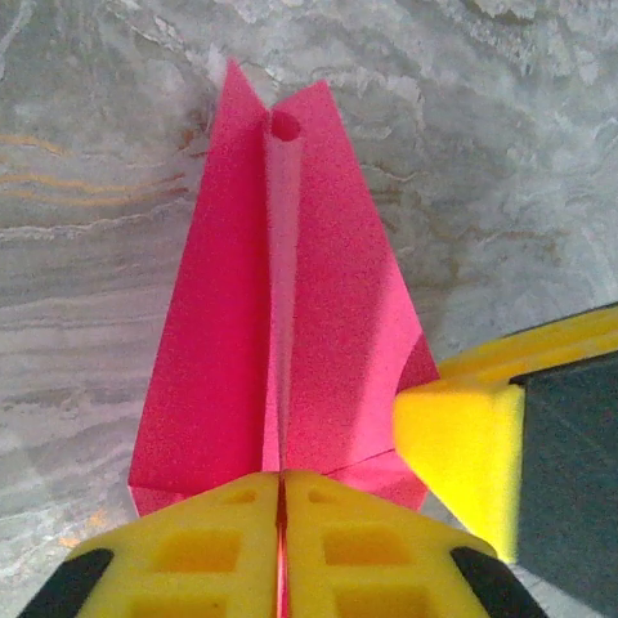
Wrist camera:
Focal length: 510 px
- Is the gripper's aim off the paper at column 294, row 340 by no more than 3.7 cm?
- Yes
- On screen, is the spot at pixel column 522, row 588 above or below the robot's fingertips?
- Below
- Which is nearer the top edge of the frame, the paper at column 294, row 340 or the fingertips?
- The paper at column 294, row 340
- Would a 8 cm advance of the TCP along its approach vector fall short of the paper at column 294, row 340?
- No
